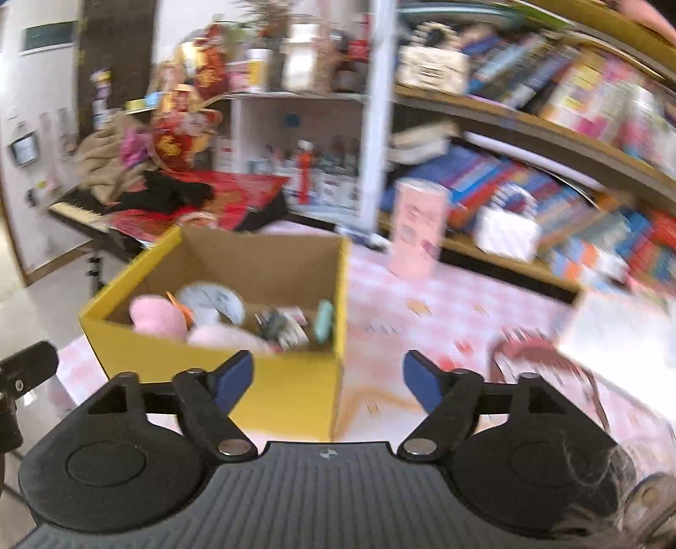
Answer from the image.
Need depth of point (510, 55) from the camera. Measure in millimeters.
408 millimeters

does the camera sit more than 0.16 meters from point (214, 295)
yes

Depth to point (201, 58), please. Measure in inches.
25.4 inches

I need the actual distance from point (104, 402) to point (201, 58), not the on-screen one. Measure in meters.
0.904 meters

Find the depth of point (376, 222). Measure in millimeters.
643 millimeters

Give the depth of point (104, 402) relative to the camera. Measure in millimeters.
66 millimeters

